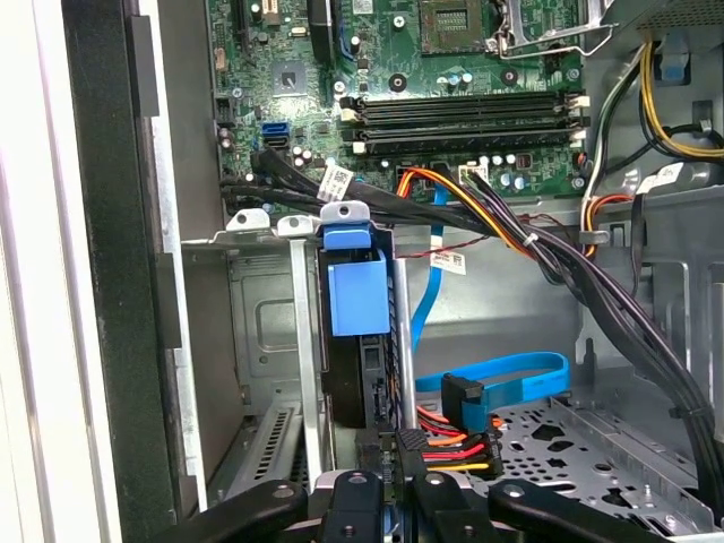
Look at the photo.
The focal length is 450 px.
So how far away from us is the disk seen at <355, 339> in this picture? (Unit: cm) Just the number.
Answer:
16.8
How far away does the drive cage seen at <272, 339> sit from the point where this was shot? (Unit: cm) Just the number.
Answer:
31.7
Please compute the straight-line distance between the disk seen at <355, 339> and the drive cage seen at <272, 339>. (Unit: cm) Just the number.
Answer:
16.2
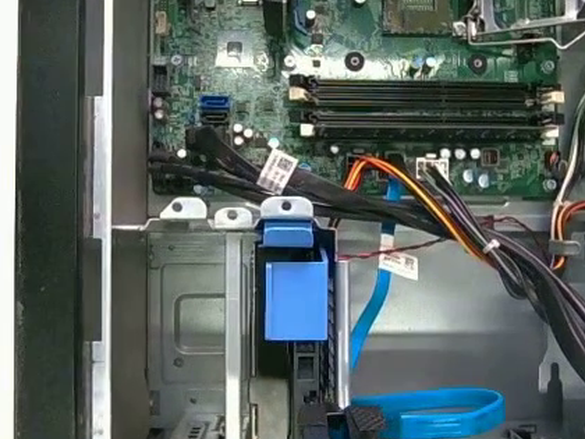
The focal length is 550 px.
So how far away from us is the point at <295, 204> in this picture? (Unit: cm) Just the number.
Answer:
18.5
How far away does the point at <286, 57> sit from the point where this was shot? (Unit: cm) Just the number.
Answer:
33.0
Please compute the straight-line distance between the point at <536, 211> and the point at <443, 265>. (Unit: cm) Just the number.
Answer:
6.6
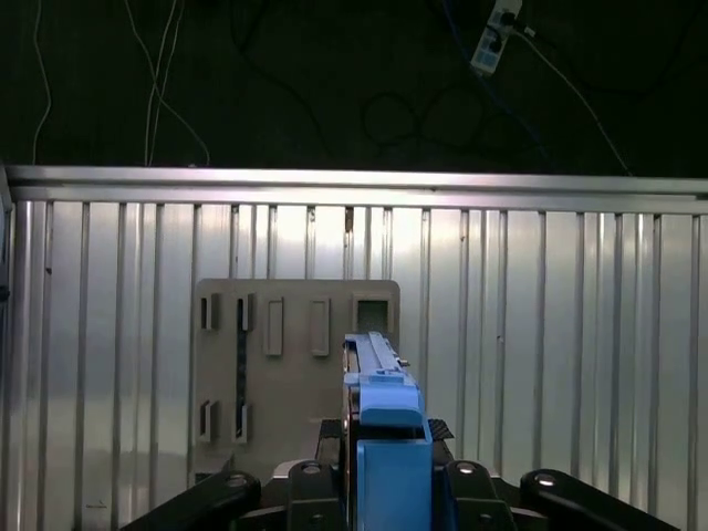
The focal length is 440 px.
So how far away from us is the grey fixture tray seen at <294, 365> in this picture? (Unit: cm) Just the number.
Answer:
44.4
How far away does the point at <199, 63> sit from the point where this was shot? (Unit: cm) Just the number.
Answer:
131.3
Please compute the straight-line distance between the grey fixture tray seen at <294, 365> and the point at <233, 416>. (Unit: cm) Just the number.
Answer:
7.5
